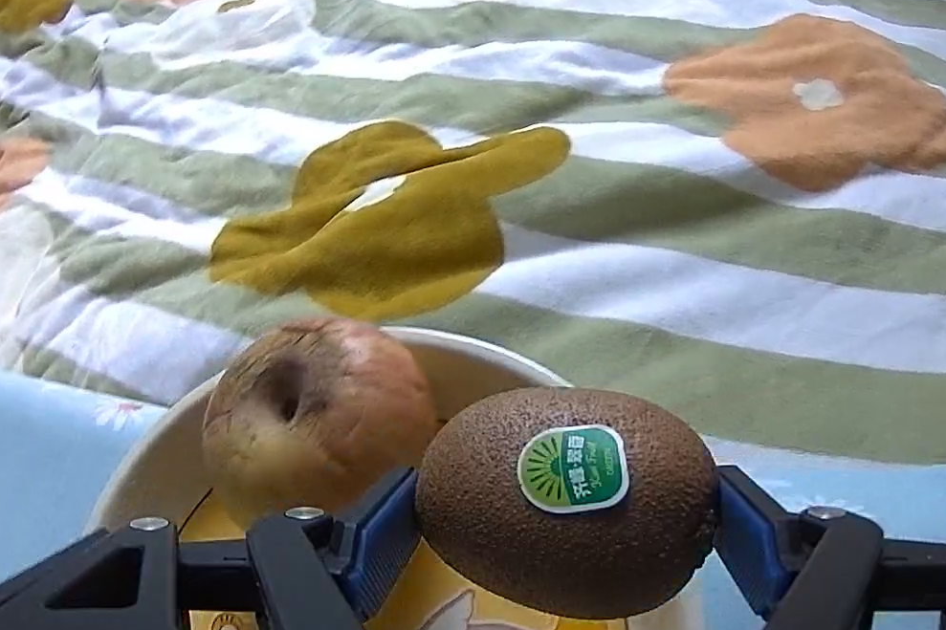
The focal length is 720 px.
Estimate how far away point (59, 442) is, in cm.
25.2
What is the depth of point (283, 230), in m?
0.57
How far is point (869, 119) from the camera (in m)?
0.59
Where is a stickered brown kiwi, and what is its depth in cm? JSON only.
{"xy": [565, 517], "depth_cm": 11.4}
